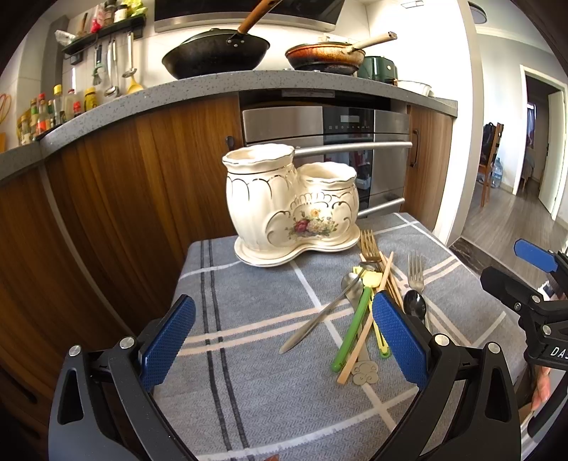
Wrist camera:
What distance separates the point at (178,67) from the camera? about 17.8 inches
What distance separates the point at (296,166) from the camera? about 20.0 inches
What distance separates the point at (364,145) from the camera? about 20.3 inches
